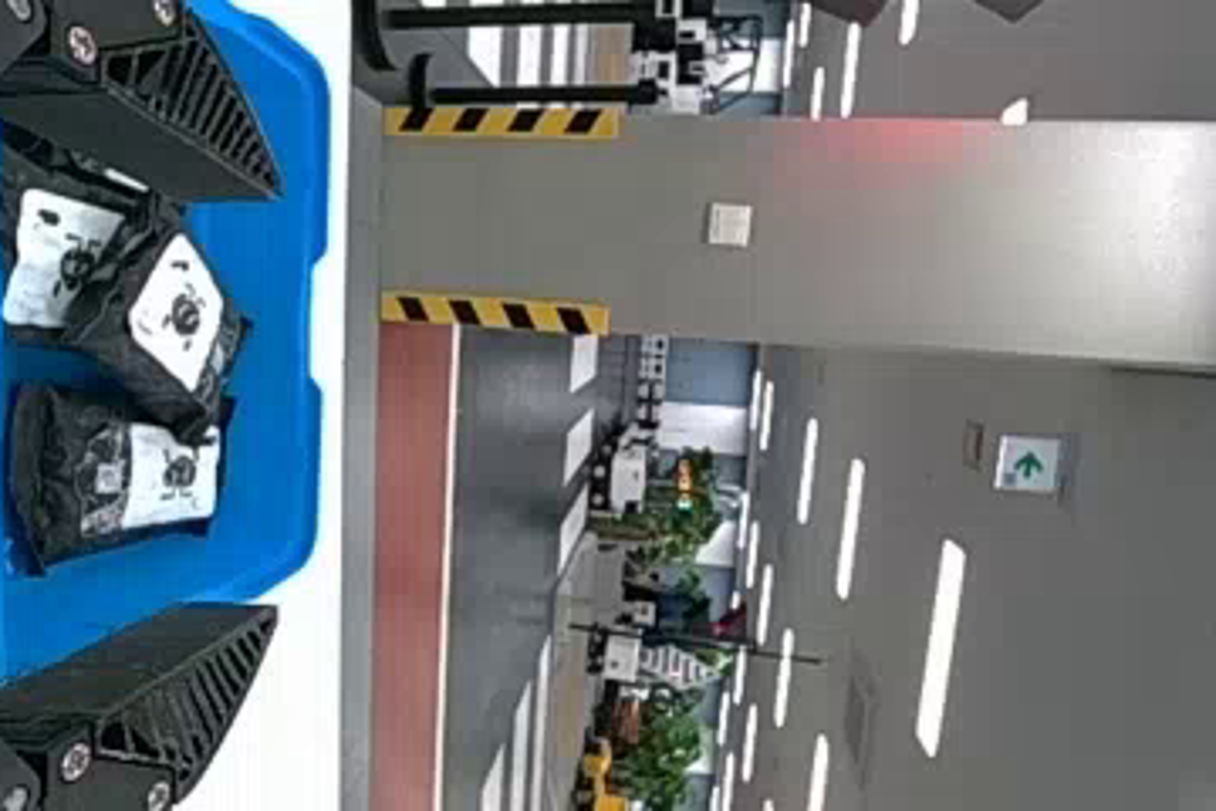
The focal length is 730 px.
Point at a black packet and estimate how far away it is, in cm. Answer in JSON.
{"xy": [157, 326], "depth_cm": 34.2}
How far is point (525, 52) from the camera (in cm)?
397.5
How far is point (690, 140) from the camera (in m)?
2.300
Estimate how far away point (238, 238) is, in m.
0.457
